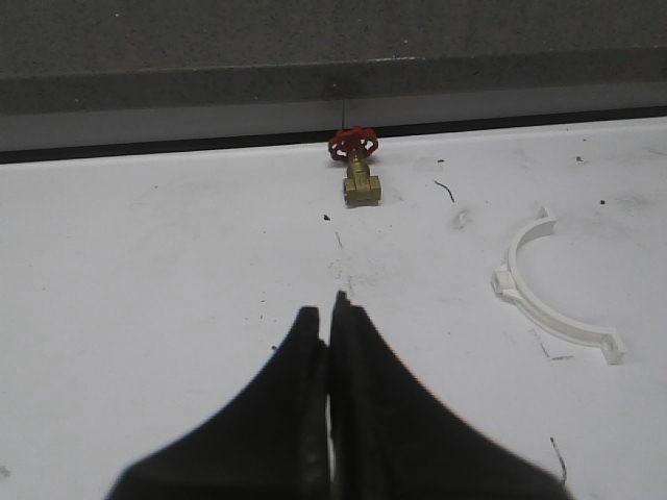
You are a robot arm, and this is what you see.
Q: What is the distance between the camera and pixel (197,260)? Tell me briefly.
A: Maybe 44.4 cm.
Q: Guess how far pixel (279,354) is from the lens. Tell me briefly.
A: 9.8 cm.
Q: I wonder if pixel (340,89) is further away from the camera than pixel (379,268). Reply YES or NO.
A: YES
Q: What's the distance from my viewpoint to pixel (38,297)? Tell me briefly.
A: Looks like 41.6 cm.
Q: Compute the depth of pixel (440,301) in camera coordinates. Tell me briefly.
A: Estimated at 41.8 cm.
